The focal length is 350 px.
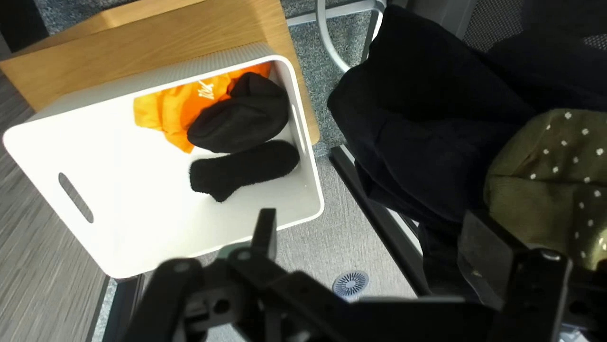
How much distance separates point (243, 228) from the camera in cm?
63.3

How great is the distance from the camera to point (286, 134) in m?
0.674

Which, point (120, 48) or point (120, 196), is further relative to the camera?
point (120, 196)

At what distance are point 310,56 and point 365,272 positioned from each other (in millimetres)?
1311

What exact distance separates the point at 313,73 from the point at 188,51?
83.2 cm

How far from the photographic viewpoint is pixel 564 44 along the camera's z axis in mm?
315

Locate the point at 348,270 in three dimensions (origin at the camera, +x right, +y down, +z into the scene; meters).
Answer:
(0.254, 0.561, 2.020)

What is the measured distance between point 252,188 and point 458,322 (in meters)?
0.655

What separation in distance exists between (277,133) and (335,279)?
5.171 feet

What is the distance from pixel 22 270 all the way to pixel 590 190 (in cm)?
95.3

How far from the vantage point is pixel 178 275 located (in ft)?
0.337

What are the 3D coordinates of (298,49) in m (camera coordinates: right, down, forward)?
(-0.026, -0.462, 1.296)

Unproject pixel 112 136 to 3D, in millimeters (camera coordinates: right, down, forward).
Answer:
(-337, -64, 609)

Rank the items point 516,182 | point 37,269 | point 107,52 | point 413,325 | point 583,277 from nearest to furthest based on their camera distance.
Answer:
point 413,325 < point 583,277 < point 516,182 < point 107,52 < point 37,269

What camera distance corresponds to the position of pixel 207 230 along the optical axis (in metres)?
0.647

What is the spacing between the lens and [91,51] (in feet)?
1.816

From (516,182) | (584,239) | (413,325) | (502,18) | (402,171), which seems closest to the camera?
(413,325)

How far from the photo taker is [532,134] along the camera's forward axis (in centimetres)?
25.4

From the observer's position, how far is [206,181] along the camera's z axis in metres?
0.680

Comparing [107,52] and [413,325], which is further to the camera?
[107,52]

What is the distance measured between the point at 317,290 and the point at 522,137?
0.238 meters

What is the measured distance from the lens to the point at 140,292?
5.093ft

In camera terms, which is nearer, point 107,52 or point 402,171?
point 402,171
